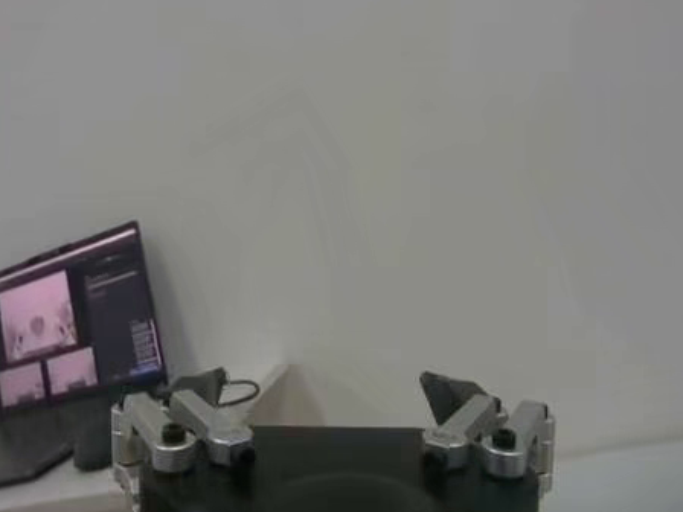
Input: Camera-to-pixel (572, 331) range, in cm?
Output: Approximately 64.1 centimeters.
Input: Work out how far pixel (679, 148) is from pixel (487, 246). In cm, please.
Output: Estimated: 23.6 centimeters.
Input: how far away is pixel (487, 246) from the camera in this shot
In cm, please.
Output: I'd estimate 66.0 centimeters.
Input: Distance of pixel (529, 89) relative to pixel (352, 54), in cm?
Output: Best guess: 23.4 centimeters.
Input: Could you work out the distance between pixel (456, 323) and pixel (532, 398), in cm?
Output: Just about 13.2 centimeters.
Input: Is pixel (529, 89) at less than 100 centimeters from the camera? Write 1 for yes and 0 for no.
Output: 1
Input: How far from the camera would you say pixel (456, 323) is, in cm?
Output: 67.6 centimeters.
Input: So which is further, pixel (352, 54) or pixel (679, 148)?
Output: My answer is pixel (352, 54).
